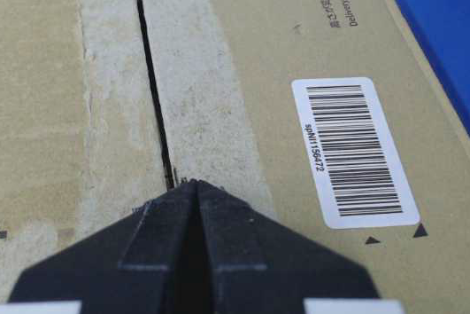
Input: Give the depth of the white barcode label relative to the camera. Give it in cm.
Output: 16.9
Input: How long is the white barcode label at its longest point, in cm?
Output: 4.9
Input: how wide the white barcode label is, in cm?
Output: 2.6
